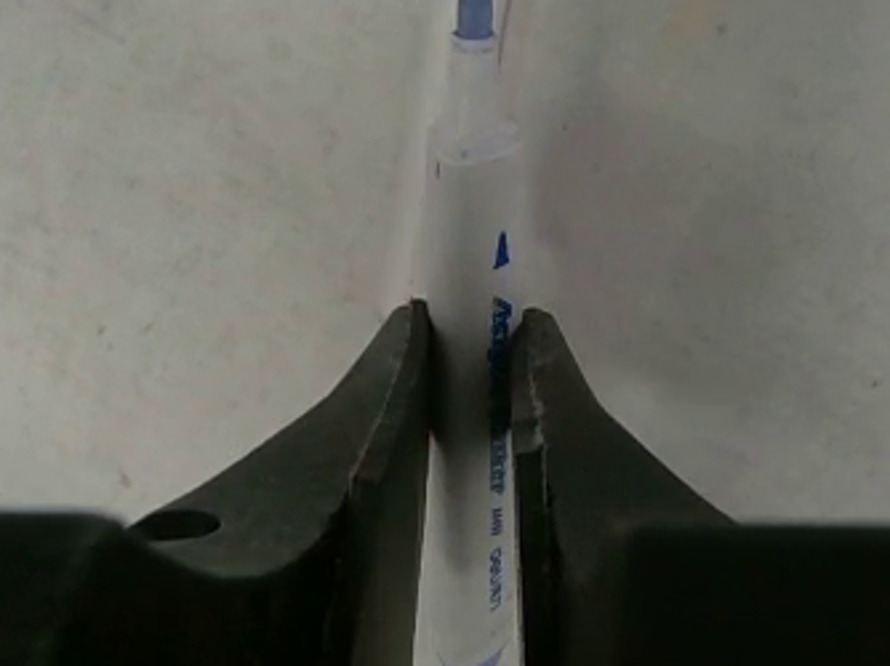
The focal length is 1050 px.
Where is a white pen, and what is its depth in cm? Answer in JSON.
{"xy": [470, 257], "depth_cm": 14.4}
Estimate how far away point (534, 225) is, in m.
0.183
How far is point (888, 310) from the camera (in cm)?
16.9
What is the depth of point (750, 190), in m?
0.171
